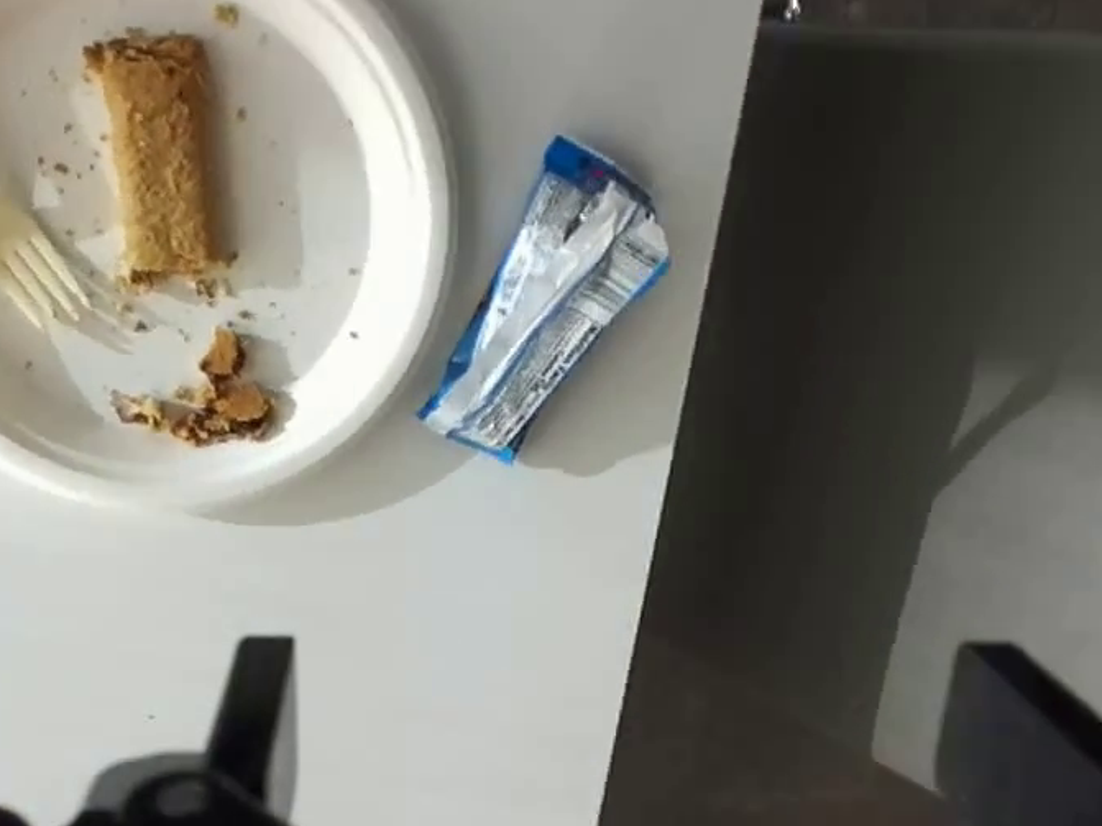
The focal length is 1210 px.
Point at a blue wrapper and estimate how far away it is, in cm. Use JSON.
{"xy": [587, 258], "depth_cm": 43.9}
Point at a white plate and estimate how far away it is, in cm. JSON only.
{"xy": [332, 146], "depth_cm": 46.1}
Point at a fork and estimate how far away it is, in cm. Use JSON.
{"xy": [10, 245], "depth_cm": 44.4}
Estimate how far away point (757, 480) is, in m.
0.778
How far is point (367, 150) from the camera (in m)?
0.462
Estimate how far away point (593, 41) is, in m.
0.472
